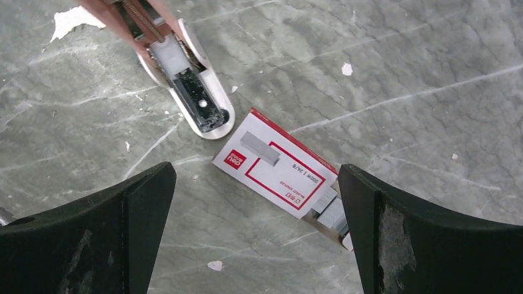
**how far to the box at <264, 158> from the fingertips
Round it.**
2 cm

